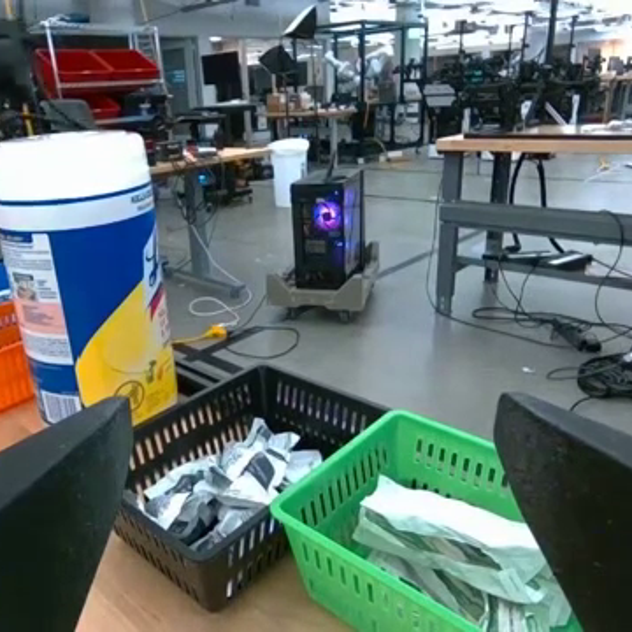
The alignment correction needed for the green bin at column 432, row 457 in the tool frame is 8.7 cm to the right and 12.8 cm down.
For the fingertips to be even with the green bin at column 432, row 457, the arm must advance 17.2 cm.
